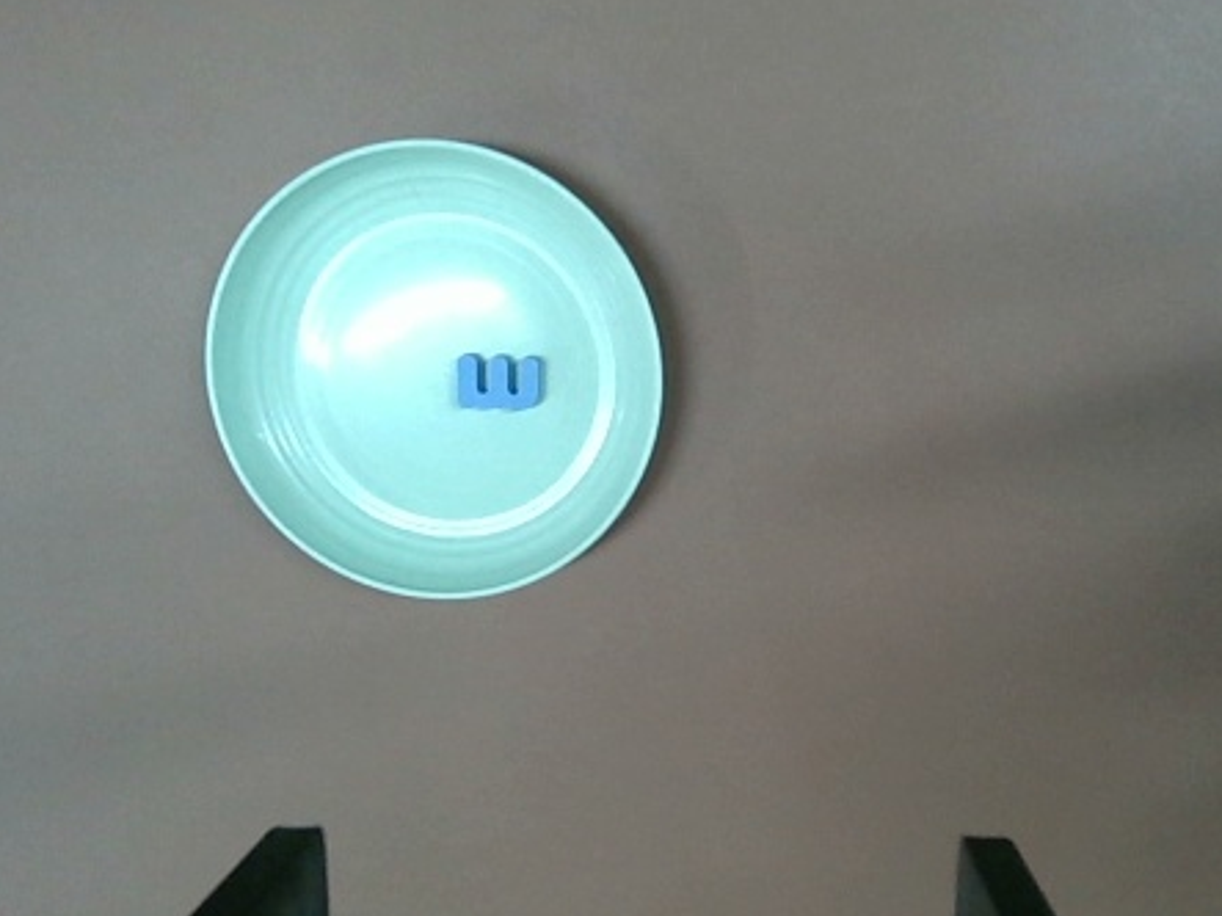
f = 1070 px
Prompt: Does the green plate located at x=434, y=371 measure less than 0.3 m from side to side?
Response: yes

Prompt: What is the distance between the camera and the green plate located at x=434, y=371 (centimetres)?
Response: 48.4 cm

